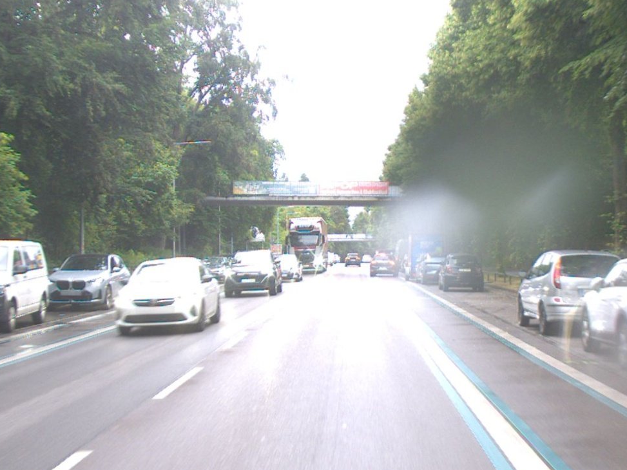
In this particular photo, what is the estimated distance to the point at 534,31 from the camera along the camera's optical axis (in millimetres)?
21302

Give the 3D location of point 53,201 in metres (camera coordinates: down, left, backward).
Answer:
(-1.24, 9.97, -40.72)

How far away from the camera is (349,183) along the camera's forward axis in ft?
243

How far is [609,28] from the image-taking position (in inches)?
890

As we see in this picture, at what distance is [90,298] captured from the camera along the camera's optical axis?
31774 millimetres

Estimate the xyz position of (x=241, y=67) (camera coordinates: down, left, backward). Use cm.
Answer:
(-1058, 474, -6936)

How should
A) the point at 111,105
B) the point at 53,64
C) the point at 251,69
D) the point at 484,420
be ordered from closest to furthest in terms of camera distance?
the point at 484,420 < the point at 53,64 < the point at 111,105 < the point at 251,69

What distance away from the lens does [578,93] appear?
1114 inches

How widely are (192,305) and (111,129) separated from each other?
20252 millimetres

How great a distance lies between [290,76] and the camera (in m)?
72.8

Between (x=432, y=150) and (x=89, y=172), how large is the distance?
19.8 metres

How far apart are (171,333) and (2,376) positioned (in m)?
7.38

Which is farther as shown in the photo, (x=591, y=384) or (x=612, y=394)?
(x=591, y=384)

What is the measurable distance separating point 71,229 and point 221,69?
25033 mm

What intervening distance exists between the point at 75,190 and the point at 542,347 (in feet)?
88.0

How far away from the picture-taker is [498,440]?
8561 mm

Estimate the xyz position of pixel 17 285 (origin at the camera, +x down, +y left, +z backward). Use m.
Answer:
(1.08, 6.59, -23.66)

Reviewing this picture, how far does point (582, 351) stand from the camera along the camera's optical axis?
656 inches

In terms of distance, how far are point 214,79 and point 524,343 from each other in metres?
53.2

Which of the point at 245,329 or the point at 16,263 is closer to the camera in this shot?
the point at 245,329

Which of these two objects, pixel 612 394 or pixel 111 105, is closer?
pixel 612 394

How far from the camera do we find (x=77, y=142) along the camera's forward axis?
39714mm

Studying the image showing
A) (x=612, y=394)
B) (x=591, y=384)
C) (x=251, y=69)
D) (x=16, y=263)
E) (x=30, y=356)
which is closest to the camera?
(x=612, y=394)
